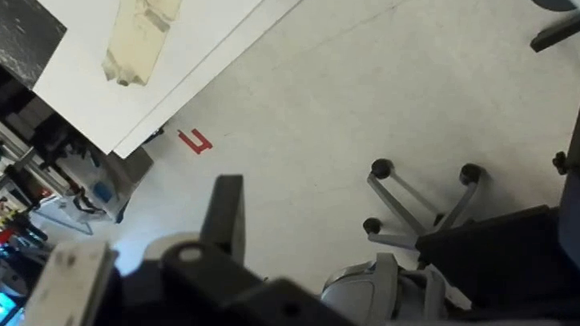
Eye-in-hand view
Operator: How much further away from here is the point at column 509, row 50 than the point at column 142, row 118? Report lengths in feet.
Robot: About 4.1 ft
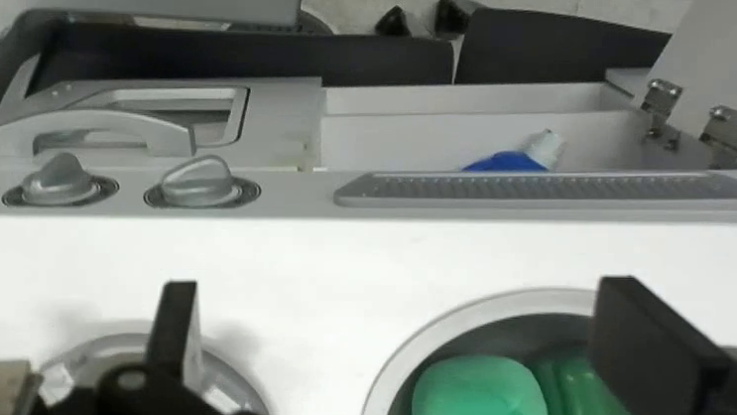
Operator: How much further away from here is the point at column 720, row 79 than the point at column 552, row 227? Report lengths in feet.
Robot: About 0.6 ft
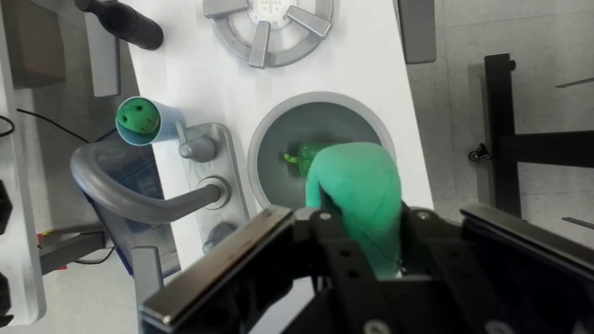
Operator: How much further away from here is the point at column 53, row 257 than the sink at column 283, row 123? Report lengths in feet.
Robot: About 2.1 ft
